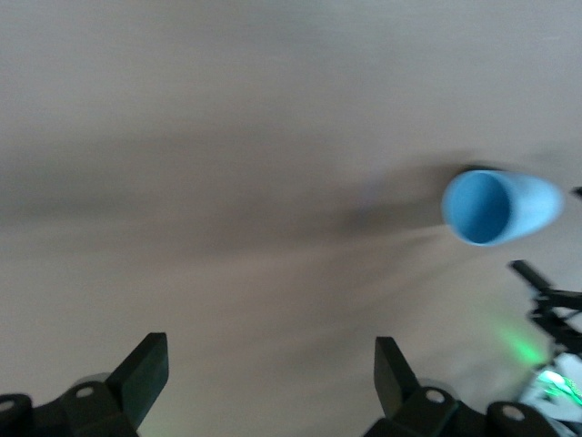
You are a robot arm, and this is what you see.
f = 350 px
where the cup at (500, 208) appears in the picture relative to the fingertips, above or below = above
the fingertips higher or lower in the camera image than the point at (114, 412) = higher
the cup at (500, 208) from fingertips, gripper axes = 238 mm to the right, 58 mm up, 228 mm forward
